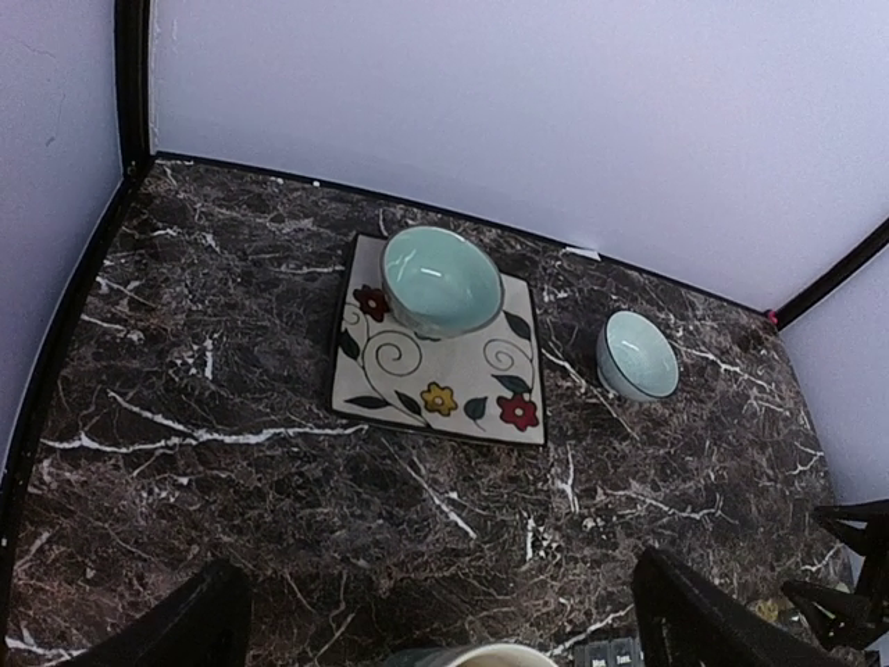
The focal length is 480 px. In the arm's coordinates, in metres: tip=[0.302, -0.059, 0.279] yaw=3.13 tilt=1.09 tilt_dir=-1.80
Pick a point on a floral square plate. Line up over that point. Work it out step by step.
Floral square plate: pixel (470, 388)
Going straight down, the gripper lands at: (304, 615)
Offset right in the image ~ 0.133 m
Offset up in the image ~ 0.211 m
Image right, in the arm's axes = (cos(yaw), sin(yaw)) = (cos(3.13), sin(3.13)) = (-1.000, 0.012)
Image up, in the arm's axes = (-sin(yaw), cos(yaw)) = (-0.012, -1.000)
Move = offset right * image right + offset up * image up = 0.133 * (-1.000, 0.012) + 0.211 * (-0.012, -1.000) = (-0.136, -0.209) m
New position = tip + move = (0.302, -0.059) + (-0.136, -0.209) = (0.166, -0.268) m
Length of the move = sqrt((-0.136)**2 + (-0.209)**2) = 0.249 m
Already lined up (within 0.02 m)? 0.249 >= 0.02, so no
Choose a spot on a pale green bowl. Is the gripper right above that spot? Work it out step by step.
Pale green bowl: pixel (442, 285)
Going straight down, the gripper lands at: (304, 615)
Offset right in the image ~ 0.092 m
Offset up in the image ~ 0.297 m
Image right, in the arm's axes = (cos(yaw), sin(yaw)) = (cos(3.13), sin(3.13)) = (-1.000, 0.012)
Image up, in the arm's axes = (-sin(yaw), cos(yaw)) = (-0.012, -1.000)
Move = offset right * image right + offset up * image up = 0.092 * (-1.000, 0.012) + 0.297 * (-0.012, -1.000) = (-0.096, -0.296) m
New position = tip + move = (0.302, -0.059) + (-0.096, -0.296) = (0.206, -0.355) m
Length of the move = sqrt((-0.096)**2 + (-0.296)**2) = 0.311 m
Lined up (within 0.02 m)? 0.311 >= 0.02, so no
